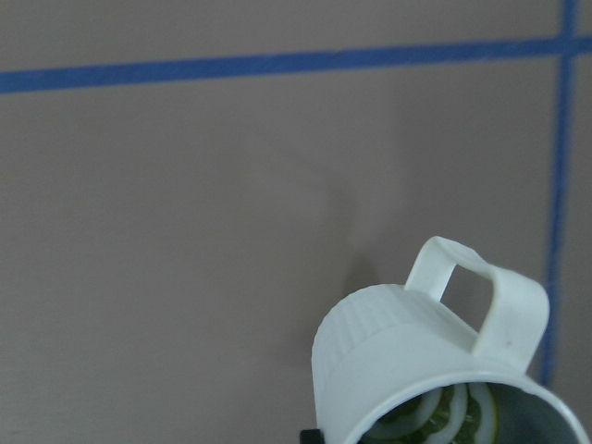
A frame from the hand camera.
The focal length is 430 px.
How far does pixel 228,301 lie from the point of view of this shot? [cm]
24.2cm
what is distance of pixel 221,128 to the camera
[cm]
22.6cm
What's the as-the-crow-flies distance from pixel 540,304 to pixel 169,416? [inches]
8.0in
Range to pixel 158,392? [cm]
24.5cm
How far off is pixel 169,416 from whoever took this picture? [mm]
248mm
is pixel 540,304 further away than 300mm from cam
No
